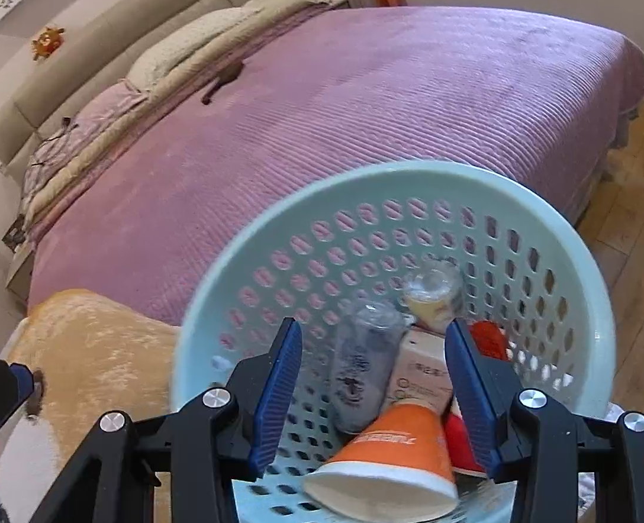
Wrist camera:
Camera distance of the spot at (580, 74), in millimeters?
509 millimeters

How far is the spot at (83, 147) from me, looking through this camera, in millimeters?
1236 millimeters

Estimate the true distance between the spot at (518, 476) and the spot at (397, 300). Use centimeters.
27.4 centimeters

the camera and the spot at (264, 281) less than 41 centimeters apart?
yep

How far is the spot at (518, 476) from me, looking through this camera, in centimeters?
6.3 centimeters

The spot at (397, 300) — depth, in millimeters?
335 millimeters

